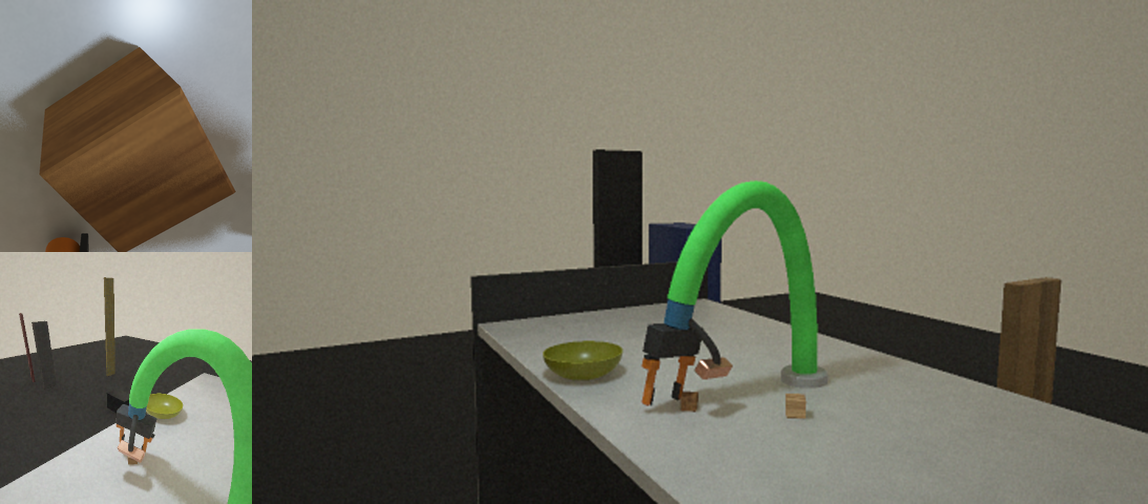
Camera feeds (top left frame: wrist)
Question: Between the cube located at column 130, row 153 and the point at column 19, row 212, which is further from where the shot was taken?
(A) the point at column 19, row 212
(B) the cube located at column 130, row 153
Answer: (A) the point at column 19, row 212

Question: Given 79 mm, is the point at column 222, row 230 nearer the camera than that?
(A) Yes
(B) No
Answer: (B) No

Question: In this image, which is closer: the point at column 163, row 234 or the point at column 206, row 5?
(A) the point at column 163, row 234
(B) the point at column 206, row 5
Answer: (B) the point at column 206, row 5

Question: which one closer to camera, the point at column 213, row 106 or the point at column 214, row 229?
(A) the point at column 214, row 229
(B) the point at column 213, row 106
Answer: (B) the point at column 213, row 106

Question: what depth is the point at column 107, row 85 at
(A) 29 mm
(B) 112 mm
(C) 57 mm
Answer: (C) 57 mm

